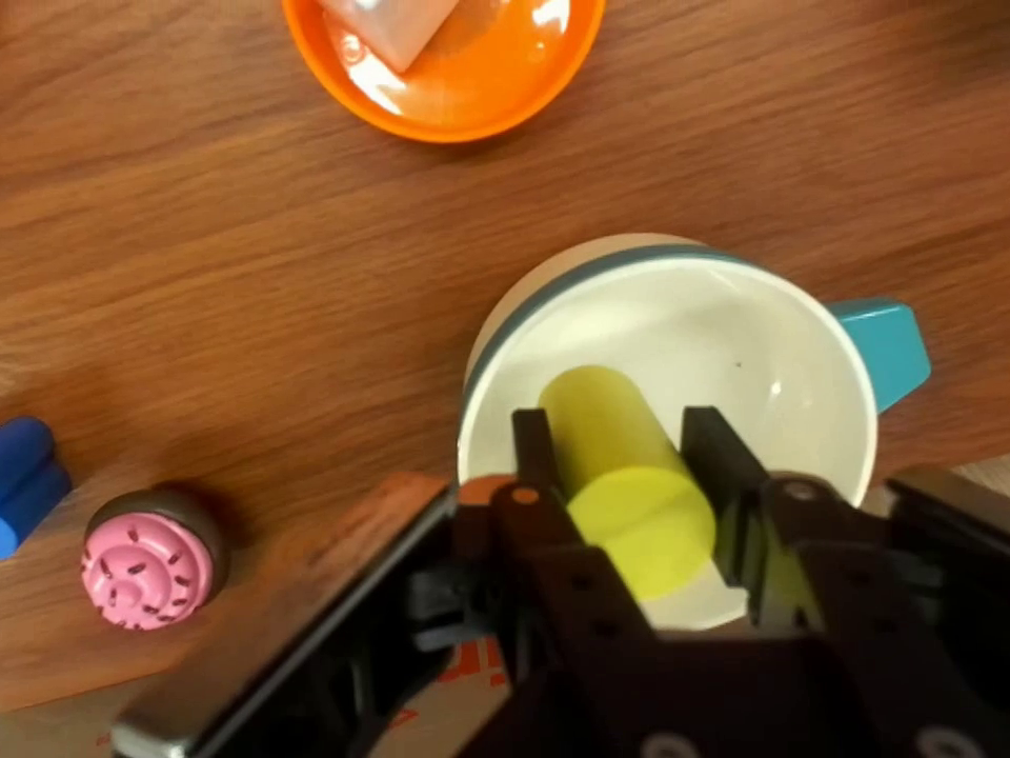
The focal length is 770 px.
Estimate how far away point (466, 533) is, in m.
0.116
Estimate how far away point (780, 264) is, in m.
0.274
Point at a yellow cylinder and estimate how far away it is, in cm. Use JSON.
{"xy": [640, 512], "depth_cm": 12.3}
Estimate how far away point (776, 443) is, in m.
0.275
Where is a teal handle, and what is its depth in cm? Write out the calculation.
Position in the image: (879, 319)
Opposite edges: (865, 299), (910, 392)
Span in pixels = √((910 − 865)² + (392 − 299)²) = 103 px
Real span ≈ 3.2 cm
Depth = focal length × real span ÷ span in pixels = 770 × 3.2 ÷ 103 = 23.9 cm
